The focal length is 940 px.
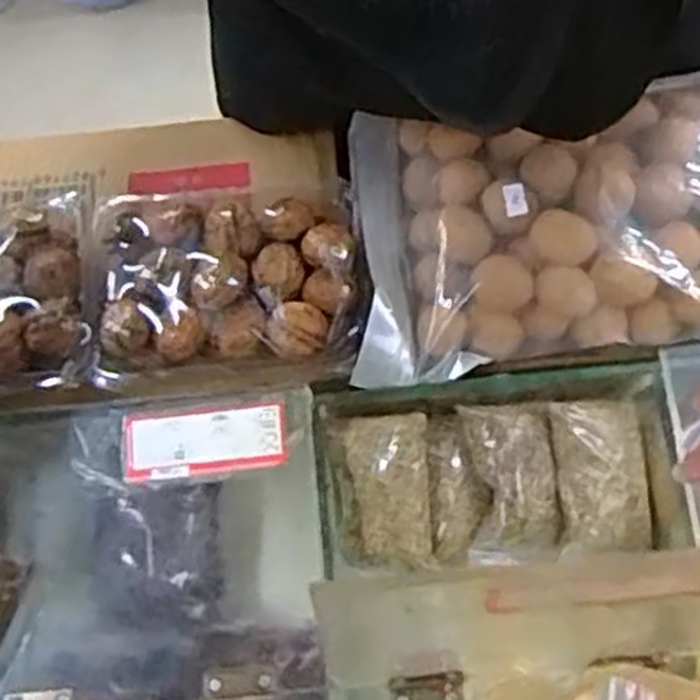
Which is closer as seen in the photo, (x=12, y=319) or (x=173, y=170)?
(x=12, y=319)

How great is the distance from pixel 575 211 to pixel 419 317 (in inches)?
4.48

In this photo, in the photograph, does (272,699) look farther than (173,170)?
No

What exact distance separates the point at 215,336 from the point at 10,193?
0.193 m

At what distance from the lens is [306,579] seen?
61.5 cm

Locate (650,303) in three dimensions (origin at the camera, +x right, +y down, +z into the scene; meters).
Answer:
(0.182, -0.030, 0.565)

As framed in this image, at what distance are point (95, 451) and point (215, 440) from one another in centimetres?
6.7

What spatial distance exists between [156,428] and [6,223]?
6.31 inches

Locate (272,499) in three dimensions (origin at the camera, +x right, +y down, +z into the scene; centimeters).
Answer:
(-5.0, 9.4, 62.8)

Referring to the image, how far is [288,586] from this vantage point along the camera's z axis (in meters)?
0.613

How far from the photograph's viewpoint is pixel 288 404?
545 millimetres

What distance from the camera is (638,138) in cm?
57.7

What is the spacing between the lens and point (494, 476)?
567 mm

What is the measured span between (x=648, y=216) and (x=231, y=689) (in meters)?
0.355

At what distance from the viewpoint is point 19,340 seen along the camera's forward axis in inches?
21.55

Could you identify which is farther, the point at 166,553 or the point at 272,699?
the point at 166,553

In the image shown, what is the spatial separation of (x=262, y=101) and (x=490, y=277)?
201 millimetres

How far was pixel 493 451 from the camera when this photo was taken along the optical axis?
56.8cm

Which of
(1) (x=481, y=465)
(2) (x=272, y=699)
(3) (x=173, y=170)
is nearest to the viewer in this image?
(2) (x=272, y=699)

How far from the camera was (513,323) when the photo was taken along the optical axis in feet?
1.845

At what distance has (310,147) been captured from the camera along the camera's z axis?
62.4 cm

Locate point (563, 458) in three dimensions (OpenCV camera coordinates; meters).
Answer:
(0.129, 0.063, 0.574)

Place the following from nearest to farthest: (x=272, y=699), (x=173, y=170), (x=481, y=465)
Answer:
(x=272, y=699) → (x=481, y=465) → (x=173, y=170)
